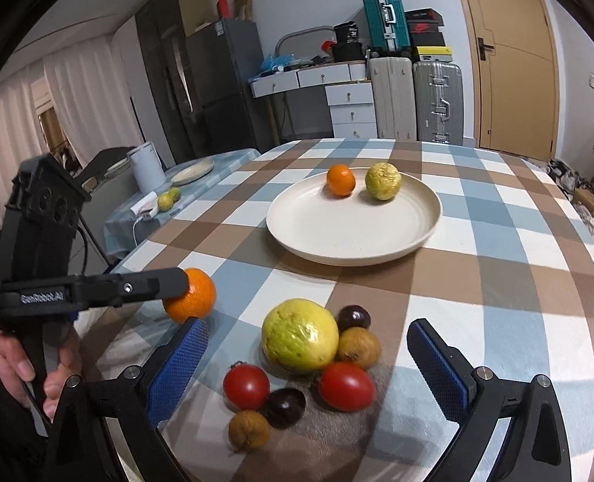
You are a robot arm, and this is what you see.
From the lens, the large yellow-green fruit at pixel (299, 334) is about 129 mm away.
Seen from the camera, the side table at pixel (226, 165) lies at a depth of 960 mm.
Checking the surface at (511, 252) against the surface at (361, 422), the farther from the camera turns out to be the surface at (511, 252).
Between the surface at (197, 216) and the cream plate at pixel (355, 237), the one more in the foreground is the cream plate at pixel (355, 237).
